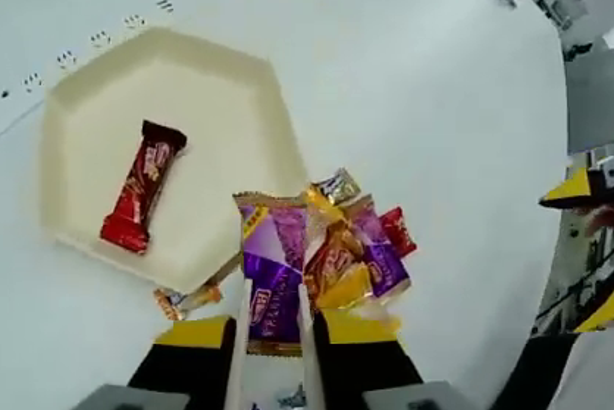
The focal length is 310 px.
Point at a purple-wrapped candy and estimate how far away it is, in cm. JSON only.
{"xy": [272, 219], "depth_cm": 15.2}
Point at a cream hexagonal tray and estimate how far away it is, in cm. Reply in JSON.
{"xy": [200, 87], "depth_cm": 26.3}
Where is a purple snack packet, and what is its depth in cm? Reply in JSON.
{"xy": [387, 268], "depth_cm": 23.3}
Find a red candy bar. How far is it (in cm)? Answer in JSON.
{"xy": [125, 224], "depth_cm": 19.7}
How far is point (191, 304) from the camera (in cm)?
19.9
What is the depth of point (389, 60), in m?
0.35
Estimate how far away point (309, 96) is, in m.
0.29
